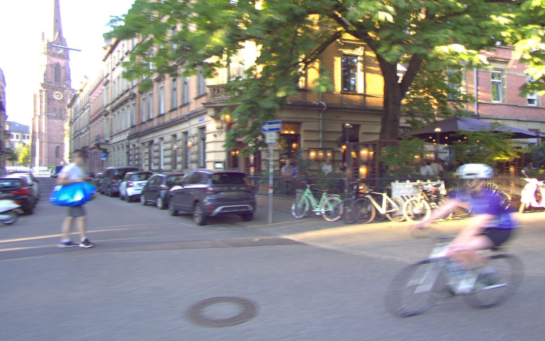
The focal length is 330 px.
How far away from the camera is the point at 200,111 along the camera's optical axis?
57.8 ft

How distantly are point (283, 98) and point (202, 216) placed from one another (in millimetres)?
6366

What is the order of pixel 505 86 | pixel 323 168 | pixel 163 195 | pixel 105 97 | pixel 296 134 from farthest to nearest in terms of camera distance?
pixel 105 97 → pixel 505 86 → pixel 296 134 → pixel 163 195 → pixel 323 168

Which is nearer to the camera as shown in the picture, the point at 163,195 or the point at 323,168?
the point at 323,168

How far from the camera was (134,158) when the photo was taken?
30232 millimetres

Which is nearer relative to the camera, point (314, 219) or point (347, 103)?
point (314, 219)

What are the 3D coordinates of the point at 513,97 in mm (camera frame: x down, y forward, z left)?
(-4553, 20852, -15632)

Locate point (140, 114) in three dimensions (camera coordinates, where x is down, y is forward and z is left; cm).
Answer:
(-466, 2819, 1143)

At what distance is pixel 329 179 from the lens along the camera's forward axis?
34.7ft

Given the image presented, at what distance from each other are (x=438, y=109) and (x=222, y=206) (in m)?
12.2

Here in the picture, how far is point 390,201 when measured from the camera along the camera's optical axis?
31.8ft

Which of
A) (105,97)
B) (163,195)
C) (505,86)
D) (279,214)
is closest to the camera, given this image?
(279,214)

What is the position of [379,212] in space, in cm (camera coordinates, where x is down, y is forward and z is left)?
(118, 946, -311)

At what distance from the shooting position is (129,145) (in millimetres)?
30556

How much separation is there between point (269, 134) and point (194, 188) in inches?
102

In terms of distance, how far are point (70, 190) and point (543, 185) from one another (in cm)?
1384

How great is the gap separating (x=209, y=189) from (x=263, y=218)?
1.87 m

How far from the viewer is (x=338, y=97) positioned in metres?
17.2

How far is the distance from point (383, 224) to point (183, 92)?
16.3 metres

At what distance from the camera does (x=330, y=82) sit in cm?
621

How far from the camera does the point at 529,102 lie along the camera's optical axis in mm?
21241

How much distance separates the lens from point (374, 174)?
38.1ft

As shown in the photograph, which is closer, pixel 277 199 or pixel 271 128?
pixel 271 128
